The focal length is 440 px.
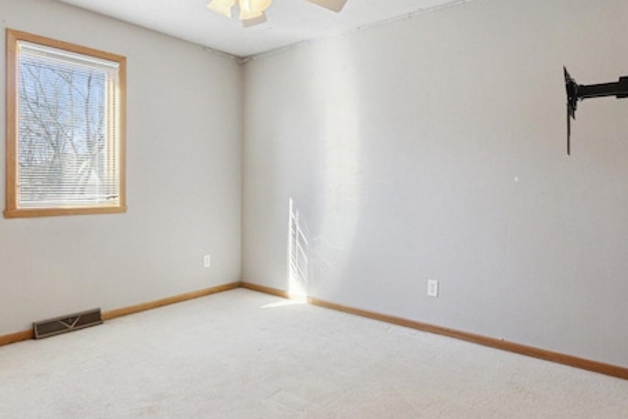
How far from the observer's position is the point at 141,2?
3.23 metres

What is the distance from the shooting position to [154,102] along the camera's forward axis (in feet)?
13.0

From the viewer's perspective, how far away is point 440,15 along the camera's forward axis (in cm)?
324

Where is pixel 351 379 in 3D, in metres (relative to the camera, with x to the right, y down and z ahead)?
(0.22, 0.98, 2.61)

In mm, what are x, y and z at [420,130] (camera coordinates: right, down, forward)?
(845, -629, 3409)

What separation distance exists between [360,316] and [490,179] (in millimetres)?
1605

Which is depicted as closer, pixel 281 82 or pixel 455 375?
pixel 455 375

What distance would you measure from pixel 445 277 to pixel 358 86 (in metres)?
1.75

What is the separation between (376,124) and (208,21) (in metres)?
1.67

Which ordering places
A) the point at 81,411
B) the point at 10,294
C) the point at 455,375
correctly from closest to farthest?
the point at 81,411 → the point at 455,375 → the point at 10,294

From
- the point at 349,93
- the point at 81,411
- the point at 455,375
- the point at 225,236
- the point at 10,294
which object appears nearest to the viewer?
the point at 81,411

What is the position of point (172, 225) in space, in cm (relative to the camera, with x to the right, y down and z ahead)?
(-134, 14, 419)

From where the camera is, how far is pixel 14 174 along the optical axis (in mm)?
3126

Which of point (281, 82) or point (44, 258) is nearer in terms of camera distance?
point (44, 258)

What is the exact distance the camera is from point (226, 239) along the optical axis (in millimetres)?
4701

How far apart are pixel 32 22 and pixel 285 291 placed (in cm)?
310

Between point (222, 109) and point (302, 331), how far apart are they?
95.7 inches

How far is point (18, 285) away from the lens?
320cm

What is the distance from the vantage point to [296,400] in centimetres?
237

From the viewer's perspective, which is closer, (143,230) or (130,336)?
(130,336)

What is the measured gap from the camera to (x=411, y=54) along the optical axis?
11.2ft

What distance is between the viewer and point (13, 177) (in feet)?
10.2

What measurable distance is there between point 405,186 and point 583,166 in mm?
1253
